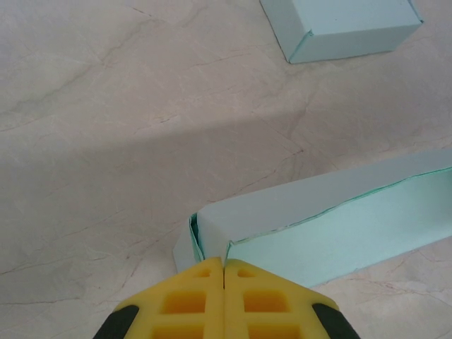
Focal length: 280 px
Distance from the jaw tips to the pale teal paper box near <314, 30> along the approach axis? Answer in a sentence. The approach-axis offset between the TCP and the pale teal paper box near <314, 30> is 21cm.
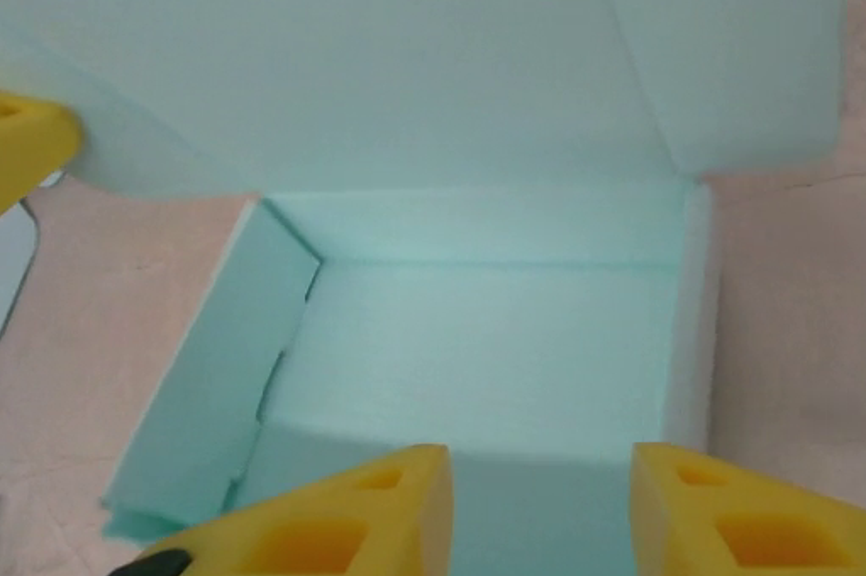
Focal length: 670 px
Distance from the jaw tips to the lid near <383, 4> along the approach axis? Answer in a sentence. The approach-axis offset between the TCP and the lid near <383, 4> is 6cm.
